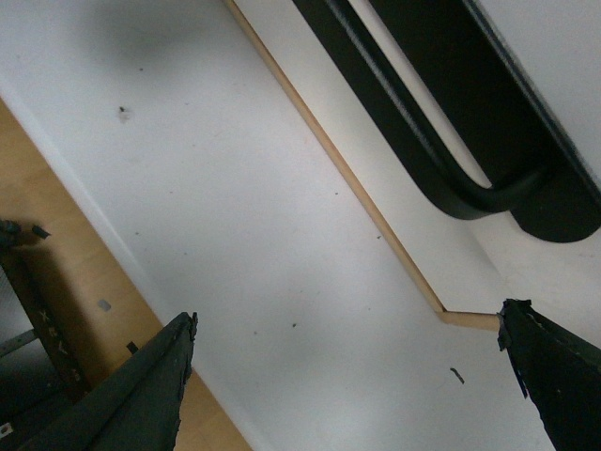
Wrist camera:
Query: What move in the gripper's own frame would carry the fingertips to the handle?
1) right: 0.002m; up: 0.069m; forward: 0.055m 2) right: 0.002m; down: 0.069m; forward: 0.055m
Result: 1)
